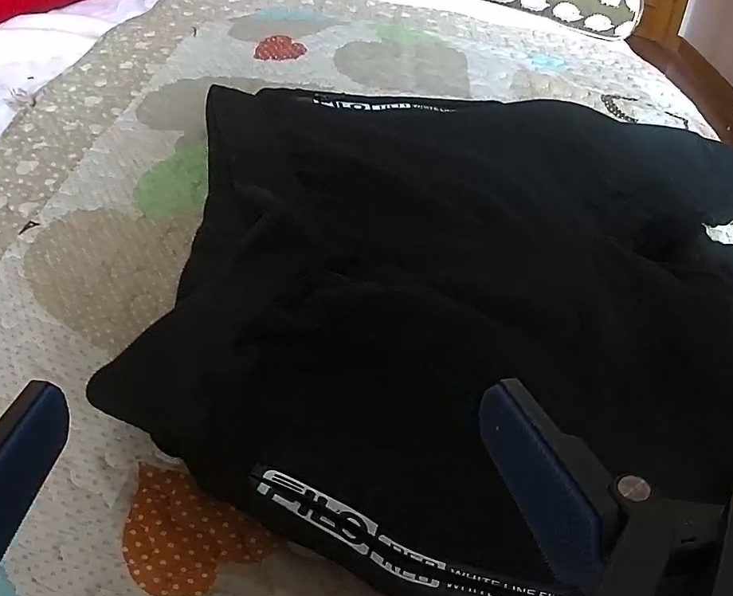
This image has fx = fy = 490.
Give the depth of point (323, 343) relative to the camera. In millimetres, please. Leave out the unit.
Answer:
195
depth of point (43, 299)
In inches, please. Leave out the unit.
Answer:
8.4
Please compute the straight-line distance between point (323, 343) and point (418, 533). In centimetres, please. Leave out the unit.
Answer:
8.4
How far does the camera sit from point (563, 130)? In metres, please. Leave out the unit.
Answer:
0.339
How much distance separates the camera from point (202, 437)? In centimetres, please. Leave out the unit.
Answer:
16.2
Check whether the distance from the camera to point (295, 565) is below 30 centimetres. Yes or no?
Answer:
Yes
